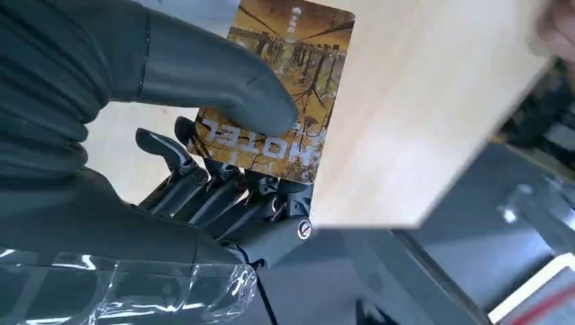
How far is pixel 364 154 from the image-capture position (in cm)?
30.9

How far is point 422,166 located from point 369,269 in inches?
43.18

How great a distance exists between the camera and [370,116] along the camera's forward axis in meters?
0.28

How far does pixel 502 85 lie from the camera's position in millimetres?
323

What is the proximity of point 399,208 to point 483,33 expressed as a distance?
225mm

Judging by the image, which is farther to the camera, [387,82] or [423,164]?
[423,164]

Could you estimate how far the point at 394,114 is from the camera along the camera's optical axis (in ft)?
0.95

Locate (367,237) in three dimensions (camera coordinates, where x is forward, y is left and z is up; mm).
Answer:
(1419, -383, -354)

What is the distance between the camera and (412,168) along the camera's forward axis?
35.5 cm

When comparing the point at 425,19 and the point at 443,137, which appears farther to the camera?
the point at 443,137

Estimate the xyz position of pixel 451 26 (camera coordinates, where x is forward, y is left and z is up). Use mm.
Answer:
(253, -142, 121)

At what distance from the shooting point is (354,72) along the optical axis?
0.24 meters

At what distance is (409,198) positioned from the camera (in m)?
0.39

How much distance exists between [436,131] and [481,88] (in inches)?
2.50

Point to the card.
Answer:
(313,76)

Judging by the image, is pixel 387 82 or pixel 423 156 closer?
pixel 387 82

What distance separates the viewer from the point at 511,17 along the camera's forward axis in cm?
27.0

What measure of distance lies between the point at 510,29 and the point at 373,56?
0.15 meters
